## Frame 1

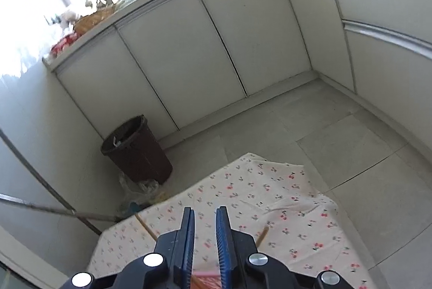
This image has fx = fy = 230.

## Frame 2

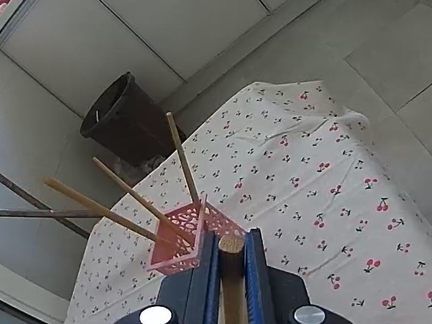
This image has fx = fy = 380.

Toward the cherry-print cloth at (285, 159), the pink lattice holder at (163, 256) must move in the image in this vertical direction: up.
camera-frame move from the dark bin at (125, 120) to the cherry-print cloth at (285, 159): 402 mm right, 104 mm down and 614 mm back
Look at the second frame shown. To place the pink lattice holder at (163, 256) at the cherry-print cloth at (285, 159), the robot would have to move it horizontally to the right in the image.
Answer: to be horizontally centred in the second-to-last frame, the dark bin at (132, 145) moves right.
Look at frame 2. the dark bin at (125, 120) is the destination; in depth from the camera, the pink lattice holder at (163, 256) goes farther
